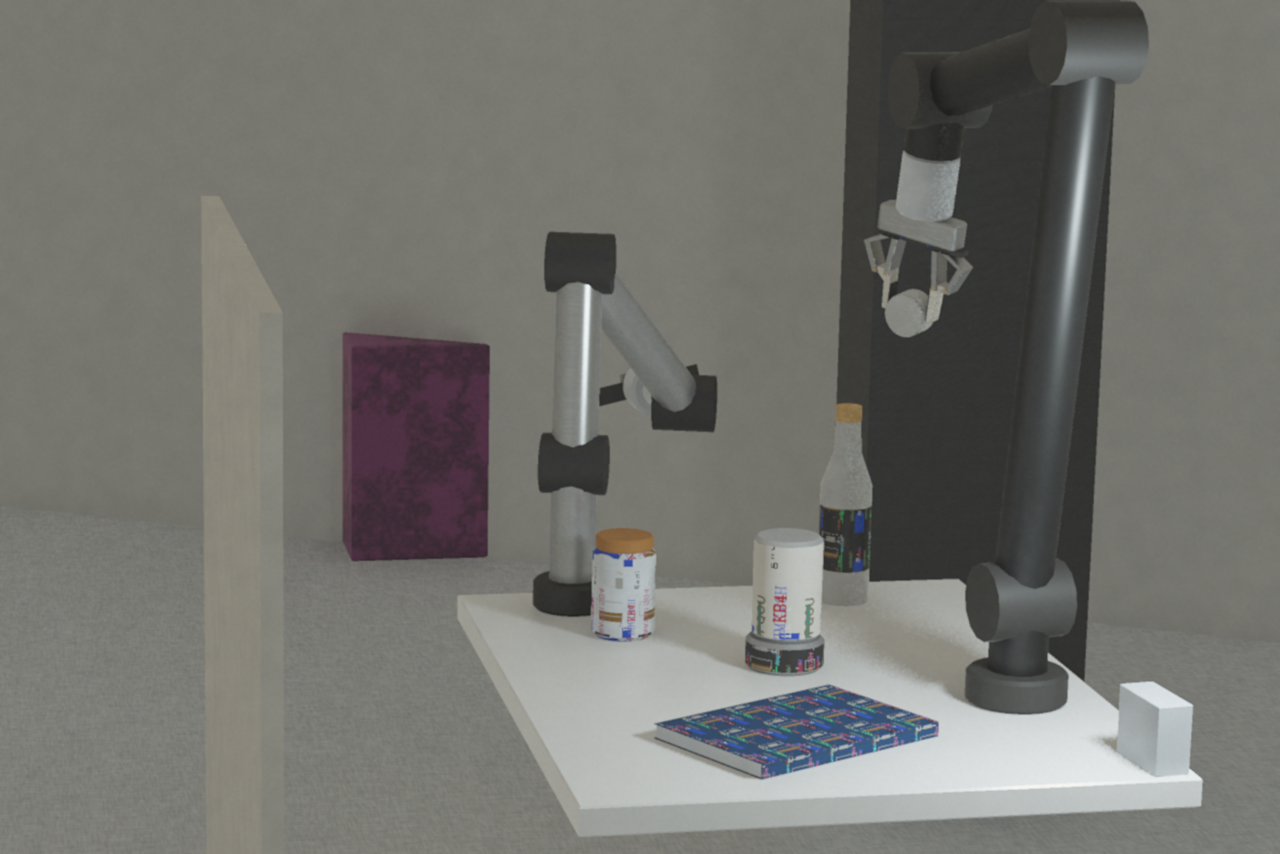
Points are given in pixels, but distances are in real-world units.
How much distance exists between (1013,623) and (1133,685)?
0.168m

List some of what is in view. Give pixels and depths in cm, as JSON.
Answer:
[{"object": "can", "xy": [787, 585], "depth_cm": 323.0}, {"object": "jar", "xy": [623, 585], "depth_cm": 334.9}]

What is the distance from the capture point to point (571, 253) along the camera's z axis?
3.424m

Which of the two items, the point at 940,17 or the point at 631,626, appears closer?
the point at 631,626

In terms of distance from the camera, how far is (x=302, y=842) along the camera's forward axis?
4522 millimetres

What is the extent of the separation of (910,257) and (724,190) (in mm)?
1427

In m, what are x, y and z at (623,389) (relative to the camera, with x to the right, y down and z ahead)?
(-0.021, -0.048, 3.873)

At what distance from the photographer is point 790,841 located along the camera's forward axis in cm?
457.1

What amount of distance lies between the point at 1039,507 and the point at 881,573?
1551 millimetres

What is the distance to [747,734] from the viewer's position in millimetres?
2989

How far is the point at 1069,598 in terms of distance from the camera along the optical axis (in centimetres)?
312.9

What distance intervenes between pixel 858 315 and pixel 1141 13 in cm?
169.9

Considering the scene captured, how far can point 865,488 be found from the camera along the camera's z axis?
351.9cm

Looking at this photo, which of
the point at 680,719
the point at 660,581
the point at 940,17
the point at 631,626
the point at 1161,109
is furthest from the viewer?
the point at 660,581

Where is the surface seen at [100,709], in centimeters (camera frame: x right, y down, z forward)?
(-91.2, 47.8, 515.7)

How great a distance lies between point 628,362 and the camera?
358.6cm

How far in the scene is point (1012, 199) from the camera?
14.940 ft

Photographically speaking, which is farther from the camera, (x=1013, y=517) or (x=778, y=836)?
(x=778, y=836)
